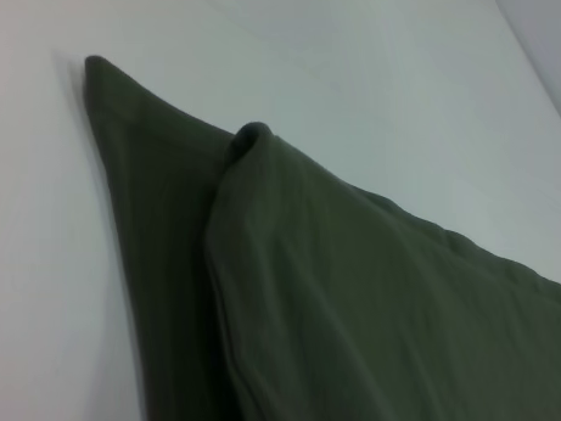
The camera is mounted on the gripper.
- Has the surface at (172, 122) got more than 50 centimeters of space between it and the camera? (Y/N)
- N.
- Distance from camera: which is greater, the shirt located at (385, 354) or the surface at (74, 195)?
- The shirt located at (385, 354).
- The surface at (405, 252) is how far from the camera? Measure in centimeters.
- 36.5 centimeters.
